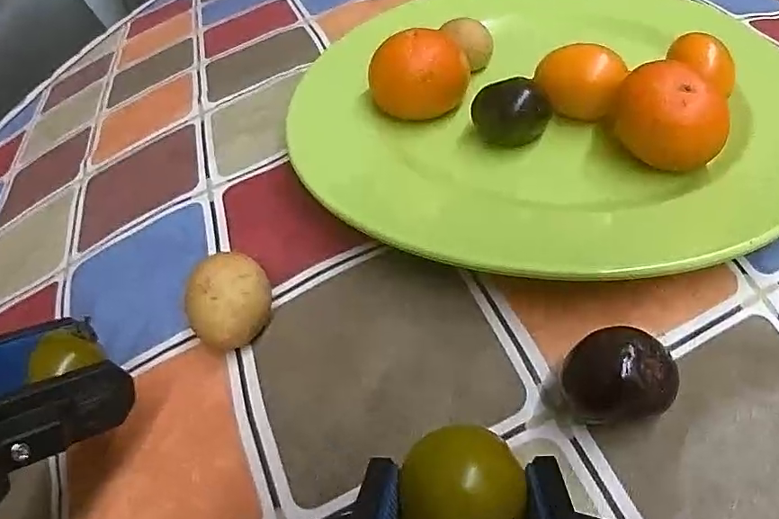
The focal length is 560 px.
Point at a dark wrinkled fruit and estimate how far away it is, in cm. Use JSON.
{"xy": [621, 375], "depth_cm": 12.2}
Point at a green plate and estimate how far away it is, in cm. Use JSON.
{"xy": [544, 227], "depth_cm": 15.8}
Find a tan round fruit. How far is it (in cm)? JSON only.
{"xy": [227, 300], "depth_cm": 14.8}
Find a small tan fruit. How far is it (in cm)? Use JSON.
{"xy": [470, 42], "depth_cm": 21.6}
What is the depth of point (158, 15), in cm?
40.3
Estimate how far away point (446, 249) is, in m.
0.149
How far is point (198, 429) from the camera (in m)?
0.147
